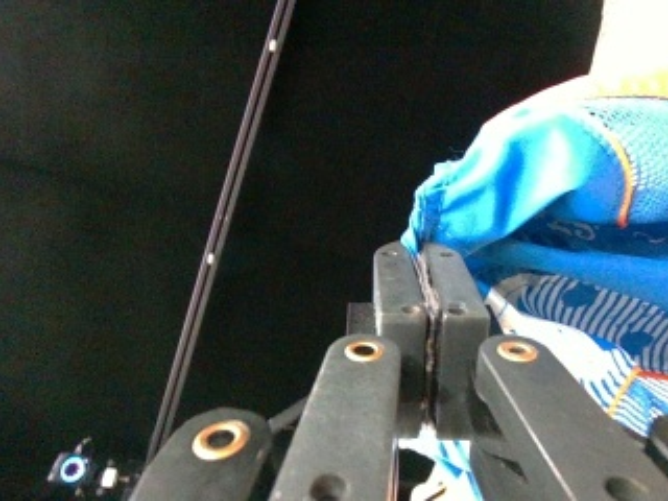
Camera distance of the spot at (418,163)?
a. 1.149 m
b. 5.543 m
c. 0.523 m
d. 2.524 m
a. 1.149 m
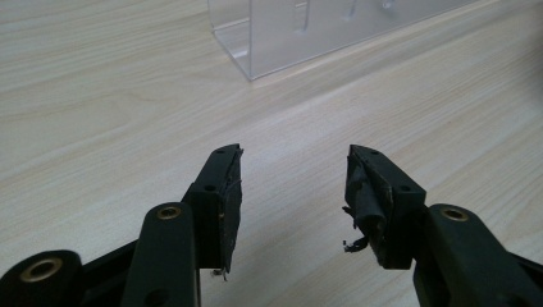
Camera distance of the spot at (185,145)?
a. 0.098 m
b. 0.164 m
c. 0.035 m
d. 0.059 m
b. 0.164 m
